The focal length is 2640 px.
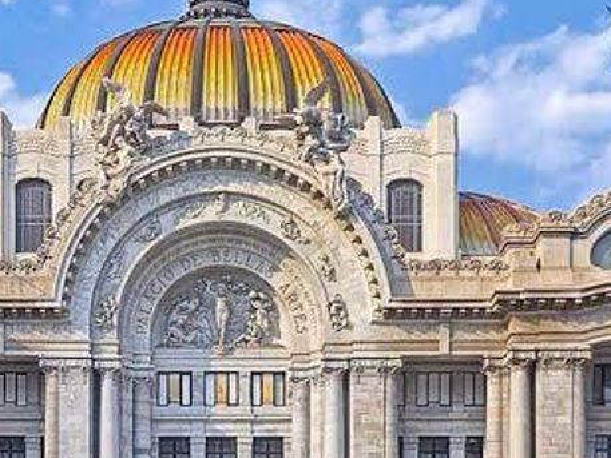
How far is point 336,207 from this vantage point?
257 ft

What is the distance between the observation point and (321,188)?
78.4 m

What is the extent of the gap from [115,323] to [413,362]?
908 cm

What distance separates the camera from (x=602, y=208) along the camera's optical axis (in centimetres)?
7841

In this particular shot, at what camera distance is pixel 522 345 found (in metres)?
78.0

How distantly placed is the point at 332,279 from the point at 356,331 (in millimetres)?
1726

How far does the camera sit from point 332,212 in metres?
78.8

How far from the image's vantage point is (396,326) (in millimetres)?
79320

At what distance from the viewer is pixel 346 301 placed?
79.4 metres

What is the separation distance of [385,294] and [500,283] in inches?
139

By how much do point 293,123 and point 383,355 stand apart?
753 cm

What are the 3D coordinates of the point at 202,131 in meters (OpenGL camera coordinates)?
(-3.07, 2.92, -78.78)

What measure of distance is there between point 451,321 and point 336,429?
15.6ft

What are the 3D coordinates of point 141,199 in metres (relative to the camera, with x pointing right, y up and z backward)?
(-4.93, 0.88, -79.00)

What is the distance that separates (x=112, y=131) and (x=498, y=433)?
575 inches

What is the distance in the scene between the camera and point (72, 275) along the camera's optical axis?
78.8 m

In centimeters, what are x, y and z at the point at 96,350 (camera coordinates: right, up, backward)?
(-627, -366, -7927)

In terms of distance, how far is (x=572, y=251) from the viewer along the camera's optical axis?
257 ft
